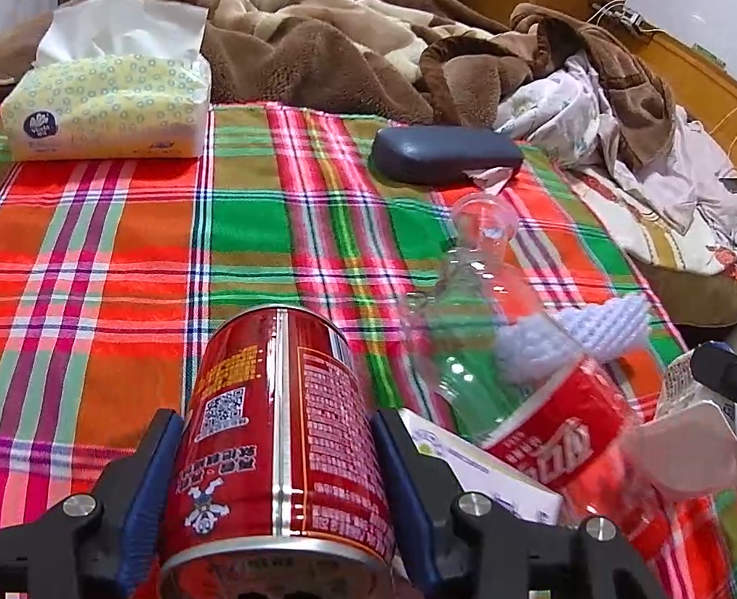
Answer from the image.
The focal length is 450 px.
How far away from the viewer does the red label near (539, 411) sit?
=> about 14.9 centimetres
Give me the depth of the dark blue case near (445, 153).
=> about 31.2 centimetres
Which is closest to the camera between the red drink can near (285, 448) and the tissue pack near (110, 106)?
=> the red drink can
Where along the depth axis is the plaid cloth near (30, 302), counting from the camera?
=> about 15.9 centimetres
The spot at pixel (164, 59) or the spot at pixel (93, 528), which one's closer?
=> the spot at pixel (93, 528)
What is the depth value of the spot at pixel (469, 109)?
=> about 51.9 centimetres
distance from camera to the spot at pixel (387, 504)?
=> about 9.2 centimetres
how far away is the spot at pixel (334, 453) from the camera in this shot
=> about 9.0 centimetres
